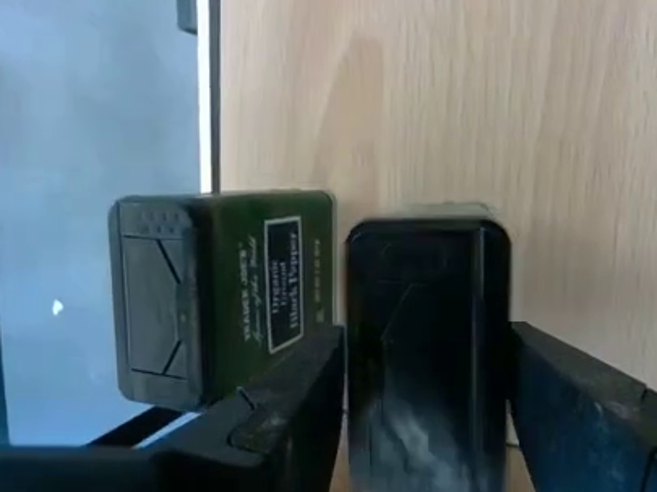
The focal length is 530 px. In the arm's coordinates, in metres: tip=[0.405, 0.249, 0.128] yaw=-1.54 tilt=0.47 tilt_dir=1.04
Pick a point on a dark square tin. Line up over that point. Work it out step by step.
Dark square tin: pixel (427, 340)
Where the gripper would land: (428, 346)
Error right in the image ≈ 0.004 m
Error up in the image ≈ 0.005 m
Image right, in the arm's axes = (cos(yaw), sin(yaw)) = (cos(-1.54), sin(-1.54)) = (0.031, -1.000)
Image up, in the arm's axes = (-sin(yaw), cos(yaw)) = (1.000, 0.031)
Move = error right × image right + error up × image up = 0.004 × (0.031, -1.000) + 0.005 × (1.000, 0.031) = (0.005, -0.004) m
Target = tip + move = (0.405, 0.249) + (0.005, -0.004) = (0.410, 0.245) m
Length of the move = √(0.005² + (-0.004)²) = 0.006 m
Lined up before moving (within 0.02 m)? 0.006 < 0.02, so yes
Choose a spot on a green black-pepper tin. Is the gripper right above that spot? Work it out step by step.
Green black-pepper tin: pixel (223, 296)
Where the gripper would land: (428, 346)
Error right in the image ≈ -0.058 m
Error up in the image ≈ 0.005 m
Image right, in the arm's axes = (cos(yaw), sin(yaw)) = (cos(-1.54), sin(-1.54)) = (0.031, -1.000)
Image up, in the arm's axes = (-sin(yaw), cos(yaw)) = (1.000, 0.031)
Move = error right × image right + error up × image up = -0.058 × (0.031, -1.000) + 0.005 × (1.000, 0.031) = (0.003, 0.058) m
Target = tip + move = (0.405, 0.249) + (0.003, 0.058) = (0.408, 0.307) m
Length of the move = √(0.003² + 0.058²) = 0.058 m
Lined up (within 0.02 m)? 0.058 ≥ 0.02, so no
